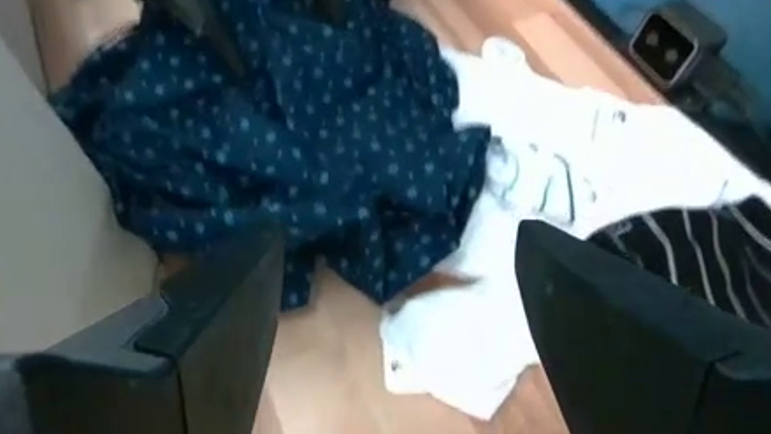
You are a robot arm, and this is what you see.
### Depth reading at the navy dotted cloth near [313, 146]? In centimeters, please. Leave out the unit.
28.8

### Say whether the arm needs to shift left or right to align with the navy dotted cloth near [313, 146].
left

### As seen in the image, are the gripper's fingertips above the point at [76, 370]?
yes

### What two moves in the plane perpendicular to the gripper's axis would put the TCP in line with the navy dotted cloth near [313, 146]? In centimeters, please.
2.8 left / 4.5 down

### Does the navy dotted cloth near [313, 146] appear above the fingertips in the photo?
yes

